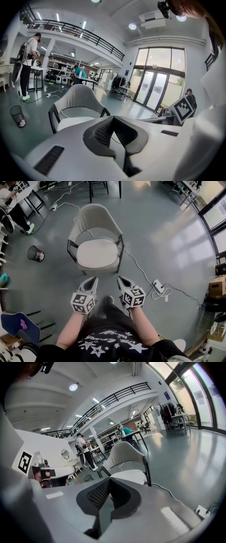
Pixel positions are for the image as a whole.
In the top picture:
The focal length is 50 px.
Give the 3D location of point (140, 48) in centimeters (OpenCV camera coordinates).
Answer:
(232.8, -363.3, 363.1)

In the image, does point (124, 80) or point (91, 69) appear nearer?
point (124, 80)

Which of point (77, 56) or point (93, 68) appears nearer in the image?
point (77, 56)

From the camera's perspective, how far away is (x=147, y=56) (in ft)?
10.379

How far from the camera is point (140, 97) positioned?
334.1cm

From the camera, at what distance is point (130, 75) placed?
384.2cm

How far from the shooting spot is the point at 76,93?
53.3 cm

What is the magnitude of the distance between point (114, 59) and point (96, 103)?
13.584 ft

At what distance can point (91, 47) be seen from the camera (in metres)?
2.606

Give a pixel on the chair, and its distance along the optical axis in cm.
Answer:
[79,97], 55.5 cm

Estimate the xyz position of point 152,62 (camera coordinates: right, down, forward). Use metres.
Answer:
(2.722, -1.946, 2.884)

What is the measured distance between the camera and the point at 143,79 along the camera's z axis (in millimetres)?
3314

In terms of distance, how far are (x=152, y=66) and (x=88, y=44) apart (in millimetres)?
4225

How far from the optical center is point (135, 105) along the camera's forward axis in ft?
9.743

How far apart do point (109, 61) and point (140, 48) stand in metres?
2.937

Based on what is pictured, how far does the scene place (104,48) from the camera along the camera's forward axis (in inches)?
129.80

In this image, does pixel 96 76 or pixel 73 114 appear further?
pixel 96 76

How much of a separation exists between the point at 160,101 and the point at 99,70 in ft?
20.382
